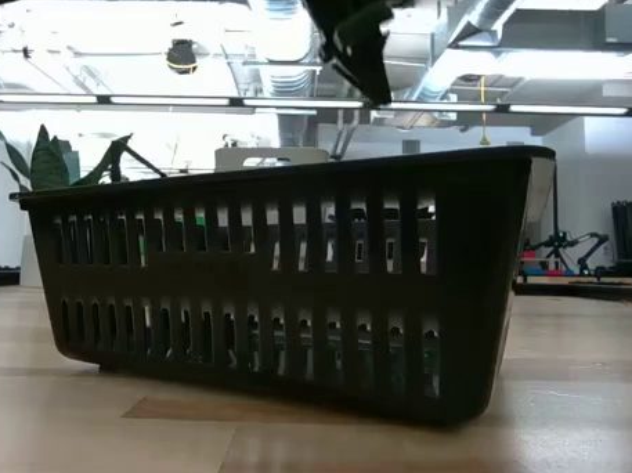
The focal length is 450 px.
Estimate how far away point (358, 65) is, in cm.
48.2
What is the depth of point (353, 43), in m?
0.417
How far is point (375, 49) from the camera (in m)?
0.472
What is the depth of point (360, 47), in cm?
45.9
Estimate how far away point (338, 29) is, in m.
0.414
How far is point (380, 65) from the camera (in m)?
0.482
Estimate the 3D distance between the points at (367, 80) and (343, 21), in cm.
8.8
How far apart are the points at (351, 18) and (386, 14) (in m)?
0.031
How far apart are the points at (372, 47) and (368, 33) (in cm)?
6.0
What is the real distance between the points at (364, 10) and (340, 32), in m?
0.028
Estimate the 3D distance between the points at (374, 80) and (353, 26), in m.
0.088
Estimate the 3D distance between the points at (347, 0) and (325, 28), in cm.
3.4
